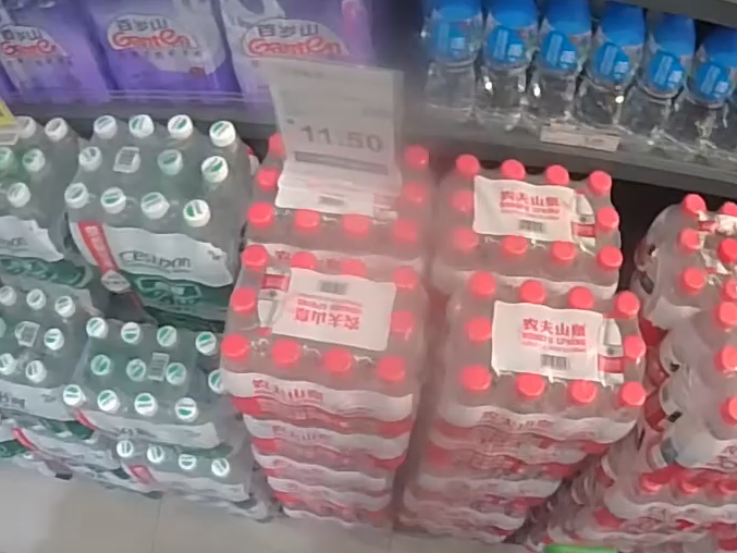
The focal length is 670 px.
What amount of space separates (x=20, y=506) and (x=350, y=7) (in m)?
1.472

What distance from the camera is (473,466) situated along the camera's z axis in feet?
3.265

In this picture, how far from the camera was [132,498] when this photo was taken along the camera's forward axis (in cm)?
149.6

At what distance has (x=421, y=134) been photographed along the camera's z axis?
33.81 inches

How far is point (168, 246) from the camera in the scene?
861mm

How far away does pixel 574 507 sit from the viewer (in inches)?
42.00

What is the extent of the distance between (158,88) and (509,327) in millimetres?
566

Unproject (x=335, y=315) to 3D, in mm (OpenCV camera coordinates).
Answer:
(-37, 44, 765)

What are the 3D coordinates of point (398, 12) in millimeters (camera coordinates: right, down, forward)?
(36, -341, 816)

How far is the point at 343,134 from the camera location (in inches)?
29.96

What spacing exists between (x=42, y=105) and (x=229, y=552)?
108.9 cm

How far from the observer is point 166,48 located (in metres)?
0.810

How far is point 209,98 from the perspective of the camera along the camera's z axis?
2.904 ft

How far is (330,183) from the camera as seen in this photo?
0.825m

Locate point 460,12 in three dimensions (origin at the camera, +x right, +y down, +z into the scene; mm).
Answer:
(102, -304, 720)

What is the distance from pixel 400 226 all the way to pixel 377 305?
0.387ft

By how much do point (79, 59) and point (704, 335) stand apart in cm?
89.3
